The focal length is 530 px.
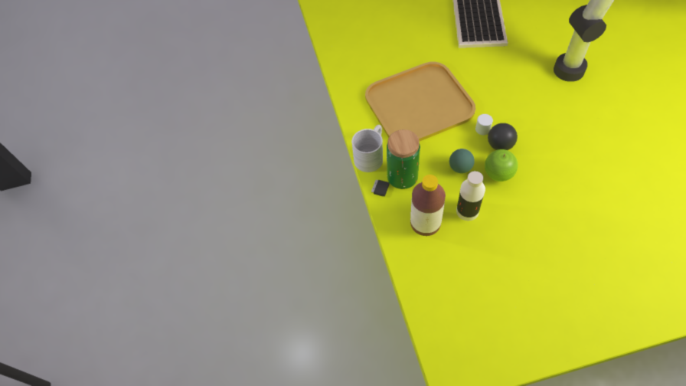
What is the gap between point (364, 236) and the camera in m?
1.863

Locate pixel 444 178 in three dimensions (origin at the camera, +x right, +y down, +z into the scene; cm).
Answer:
(23.6, -3.5, 122.4)

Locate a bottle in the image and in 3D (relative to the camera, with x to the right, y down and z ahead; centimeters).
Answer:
(471, 197), at (26.3, 0.9, 107.9)

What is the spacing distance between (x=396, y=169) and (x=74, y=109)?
1763 millimetres

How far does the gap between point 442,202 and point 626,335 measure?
16.84 inches

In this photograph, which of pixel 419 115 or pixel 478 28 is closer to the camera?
pixel 419 115

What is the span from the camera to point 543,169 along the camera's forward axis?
3.982 feet

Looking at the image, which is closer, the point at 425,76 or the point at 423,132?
the point at 423,132

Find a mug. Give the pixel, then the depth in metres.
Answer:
[367, 145], 1.270 metres

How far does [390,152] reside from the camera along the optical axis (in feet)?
3.689

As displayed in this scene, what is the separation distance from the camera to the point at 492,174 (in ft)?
3.844

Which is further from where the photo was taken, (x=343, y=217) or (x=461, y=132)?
(x=343, y=217)

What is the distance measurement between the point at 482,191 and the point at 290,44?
5.200 ft

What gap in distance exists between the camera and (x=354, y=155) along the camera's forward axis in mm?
1220

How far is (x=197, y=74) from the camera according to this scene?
235.6 centimetres

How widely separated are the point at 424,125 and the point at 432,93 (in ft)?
0.354

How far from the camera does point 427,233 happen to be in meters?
1.137

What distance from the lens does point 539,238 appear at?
1124mm

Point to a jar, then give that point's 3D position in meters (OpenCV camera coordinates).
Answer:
(403, 158), at (0.127, -0.072, 1.113)

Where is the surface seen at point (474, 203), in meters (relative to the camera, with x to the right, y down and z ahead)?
(0.274, 0.022, 1.096)

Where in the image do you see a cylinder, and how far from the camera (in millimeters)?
(484, 124), 1249 millimeters
